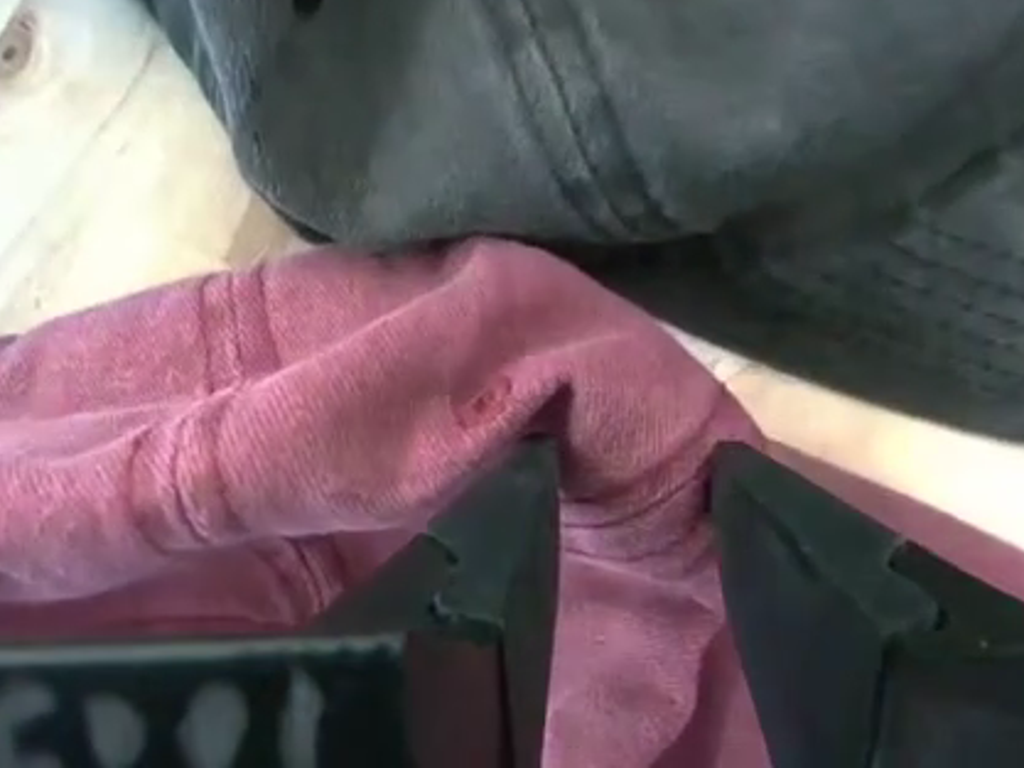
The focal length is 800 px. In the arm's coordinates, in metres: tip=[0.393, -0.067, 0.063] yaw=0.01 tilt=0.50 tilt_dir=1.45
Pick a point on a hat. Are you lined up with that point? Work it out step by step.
Hat: at (917, 226)
Where the gripper would land: (645, 471)
Gap right in the picture: about 0.053 m
Gap up in the picture: about 0.042 m
Picture right, in the arm's axes = (cos(yaw), sin(yaw)) = (cos(0.01), sin(0.01)) = (1.000, 0.010)
Picture up, in the arm's axes = (-sin(yaw), cos(yaw)) = (-0.010, 1.000)
Move = gap right * picture right + gap up * picture up = 0.053 * (1.000, 0.010) + 0.042 * (-0.010, 1.000) = (0.053, 0.043) m
New position = tip + move = (0.393, -0.067) + (0.053, 0.043) = (0.446, -0.024) m
Distance to move = sqrt(0.053^2 + 0.043^2) = 0.068 m
Lined up (within 0.02 m)? 0.068 >= 0.02, so no
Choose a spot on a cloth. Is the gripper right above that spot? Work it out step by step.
Cloth: at (141, 472)
Where the gripper would land: (645, 471)
Gap right in the picture: about -0.069 m
Gap up in the picture: about 0.000 m
Picture right, in the arm's axes = (cos(yaw), sin(yaw)) = (cos(0.01), sin(0.01)) = (1.000, 0.010)
Picture up, in the arm's axes = (-sin(yaw), cos(yaw)) = (-0.010, 1.000)
Move = gap right * picture right + gap up * picture up = -0.069 * (1.000, 0.010) + 0.000 * (-0.010, 1.000) = (-0.069, -0.001) m
New position = tip + move = (0.393, -0.067) + (-0.069, -0.001) = (0.324, -0.068) m
Distance to move = sqrt((-0.069)^2 + (-0.001)^2) = 0.069 m
Lined up (within 0.02 m)? 0.069 >= 0.02, so no
